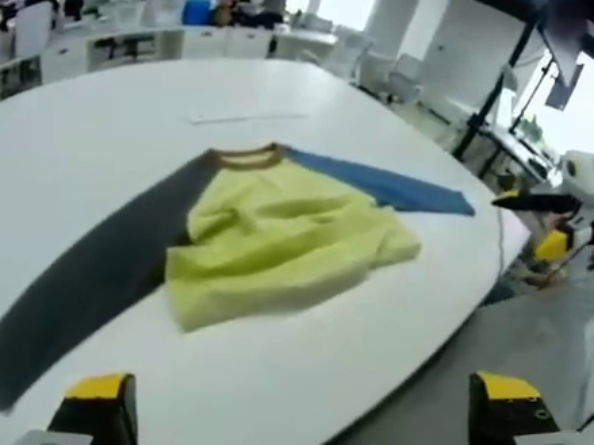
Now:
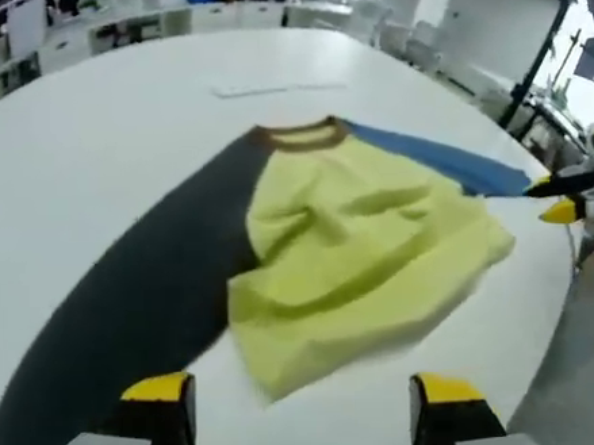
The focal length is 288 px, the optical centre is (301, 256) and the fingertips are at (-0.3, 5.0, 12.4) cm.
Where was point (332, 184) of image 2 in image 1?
[258, 194]
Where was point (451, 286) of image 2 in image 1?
[334, 270]
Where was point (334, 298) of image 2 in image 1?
[241, 270]
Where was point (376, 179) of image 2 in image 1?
[297, 193]
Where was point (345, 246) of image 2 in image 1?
[254, 237]
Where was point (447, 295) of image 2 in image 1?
[328, 279]
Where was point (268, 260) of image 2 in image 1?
[198, 241]
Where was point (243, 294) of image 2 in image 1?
[176, 260]
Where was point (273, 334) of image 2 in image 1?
[193, 288]
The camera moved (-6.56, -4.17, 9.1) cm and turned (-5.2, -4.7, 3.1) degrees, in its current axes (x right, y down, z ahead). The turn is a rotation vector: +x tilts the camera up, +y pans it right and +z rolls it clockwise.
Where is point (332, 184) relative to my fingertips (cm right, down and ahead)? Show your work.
Match in image 1: (258, 194)
Lens distortion: small
With the camera's turn undone = (258, 194) rotated by (5.2, 4.7, -3.1) degrees = (277, 169)
Parallax in x = 277 − 332 = -55 px
Pixels from centre = 277 − 301 = -24 px
Depth = (focal length × move right − pixels from centre × move ahead) ÷ parallax = (288 × (-6.56) − (-24) × 9.1) ÷ (-55) = (-1889.28 − (-218.4)) ÷ (-55) = -1670.88 ÷ (-55) = 30.4 cm
Right of the camera ≈ 3.3 cm
Down from the camera ≈ -7.8 cm
Offset = (right, down, depth) − fingertips = (3.3, -7.8, 30.4) − (-0.3, 5.0, 12.4) = (3.6, -12.8, 18.0) cm
Would the fingertips close on that exact spot? no
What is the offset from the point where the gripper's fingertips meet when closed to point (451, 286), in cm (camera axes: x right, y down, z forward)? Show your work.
Match in image 1: (334, 270)
Lens distortion: too large to triangulate
Depth ≈ 22.4 cm
Right of the camera ≈ 12.9 cm
Down from the camera ≈ 2.6 cm
Offset = (right, down, depth) − fingertips = (12.9, 2.6, 22.4) − (-0.3, 5.0, 12.4) = (13.2, -2.4, 10.0) cm
Would the fingertips close on that exact spot? no
